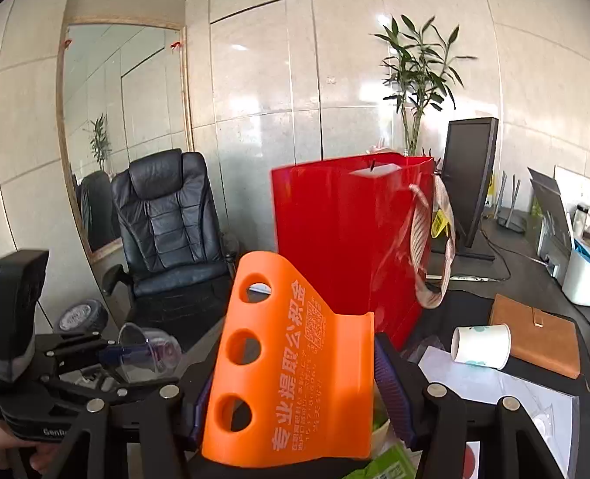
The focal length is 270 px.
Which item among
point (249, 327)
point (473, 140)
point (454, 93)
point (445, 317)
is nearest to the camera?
point (249, 327)

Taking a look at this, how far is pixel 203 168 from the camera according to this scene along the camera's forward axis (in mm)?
1206

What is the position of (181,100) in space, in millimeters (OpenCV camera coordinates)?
(-868, -1089, 1739)

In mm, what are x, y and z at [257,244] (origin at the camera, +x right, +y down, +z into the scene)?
(-276, 37, 1993)

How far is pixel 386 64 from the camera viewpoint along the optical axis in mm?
1115

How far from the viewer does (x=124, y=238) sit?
1.13 metres

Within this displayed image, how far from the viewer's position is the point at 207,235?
4.171 feet

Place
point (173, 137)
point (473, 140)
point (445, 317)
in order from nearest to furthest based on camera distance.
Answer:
point (445, 317) < point (473, 140) < point (173, 137)

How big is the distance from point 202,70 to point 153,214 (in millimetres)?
1175

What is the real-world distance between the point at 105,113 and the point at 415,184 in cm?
328.9

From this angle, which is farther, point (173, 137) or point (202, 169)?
point (173, 137)

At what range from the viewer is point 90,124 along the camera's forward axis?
224.9 centimetres

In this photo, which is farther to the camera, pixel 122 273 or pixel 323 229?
pixel 122 273

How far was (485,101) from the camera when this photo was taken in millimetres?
974

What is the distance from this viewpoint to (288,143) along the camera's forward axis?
1.57 m

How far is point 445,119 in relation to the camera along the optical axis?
112.0 cm

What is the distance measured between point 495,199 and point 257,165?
4.690 feet

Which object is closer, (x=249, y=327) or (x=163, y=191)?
(x=249, y=327)

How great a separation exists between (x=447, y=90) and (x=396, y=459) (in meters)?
1.47

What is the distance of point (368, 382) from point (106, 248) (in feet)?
5.51

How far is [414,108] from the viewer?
3.782 feet

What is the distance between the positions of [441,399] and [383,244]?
0.15 m

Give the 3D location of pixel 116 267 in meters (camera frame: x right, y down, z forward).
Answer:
(-0.826, 0.106, 1.039)
